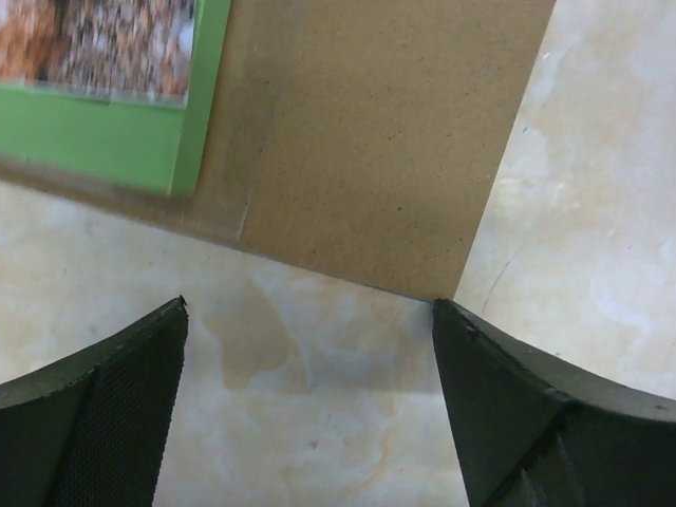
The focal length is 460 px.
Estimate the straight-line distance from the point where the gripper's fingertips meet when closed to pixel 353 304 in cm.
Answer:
1.5

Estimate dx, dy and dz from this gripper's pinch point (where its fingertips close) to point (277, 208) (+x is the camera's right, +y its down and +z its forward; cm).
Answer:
(-1.1, -3.4, 0.0)

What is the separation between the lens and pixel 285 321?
0.515 feet

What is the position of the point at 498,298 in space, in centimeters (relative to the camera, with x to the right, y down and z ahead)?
(5.2, 1.5, 15.2)

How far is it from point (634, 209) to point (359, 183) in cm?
8.5

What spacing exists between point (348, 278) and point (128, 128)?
3.16 inches

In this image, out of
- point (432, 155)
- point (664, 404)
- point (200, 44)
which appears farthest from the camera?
point (432, 155)

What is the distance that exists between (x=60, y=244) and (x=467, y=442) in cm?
14.6

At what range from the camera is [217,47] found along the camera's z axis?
12.8 cm

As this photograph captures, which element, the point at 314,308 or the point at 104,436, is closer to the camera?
the point at 104,436

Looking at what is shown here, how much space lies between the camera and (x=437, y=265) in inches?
5.91

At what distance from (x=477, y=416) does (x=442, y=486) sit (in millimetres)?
71

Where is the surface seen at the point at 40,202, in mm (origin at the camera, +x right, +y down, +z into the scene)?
(-104, -18, 152)

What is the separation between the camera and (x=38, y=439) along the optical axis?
0.214 ft

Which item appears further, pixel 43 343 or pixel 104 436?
pixel 43 343

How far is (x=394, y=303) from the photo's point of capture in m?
0.15

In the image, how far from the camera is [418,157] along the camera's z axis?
5.64 inches

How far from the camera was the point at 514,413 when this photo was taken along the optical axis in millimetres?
92

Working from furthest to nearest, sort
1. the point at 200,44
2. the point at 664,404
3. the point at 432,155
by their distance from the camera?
1. the point at 432,155
2. the point at 200,44
3. the point at 664,404

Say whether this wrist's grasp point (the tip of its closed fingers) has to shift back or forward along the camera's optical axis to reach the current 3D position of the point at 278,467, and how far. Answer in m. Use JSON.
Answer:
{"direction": "forward", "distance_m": 0.019}

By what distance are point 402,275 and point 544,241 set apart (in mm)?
46

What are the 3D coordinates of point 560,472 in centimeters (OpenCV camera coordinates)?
(3.6, 3.6, 7.6)

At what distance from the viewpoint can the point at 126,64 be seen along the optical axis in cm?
11.6

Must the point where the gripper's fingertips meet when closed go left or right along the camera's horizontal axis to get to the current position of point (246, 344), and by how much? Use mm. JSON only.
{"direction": "left", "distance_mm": 23}

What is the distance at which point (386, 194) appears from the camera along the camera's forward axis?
14.6 cm

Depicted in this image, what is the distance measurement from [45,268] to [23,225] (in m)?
0.02

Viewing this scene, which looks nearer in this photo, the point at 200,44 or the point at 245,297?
the point at 200,44
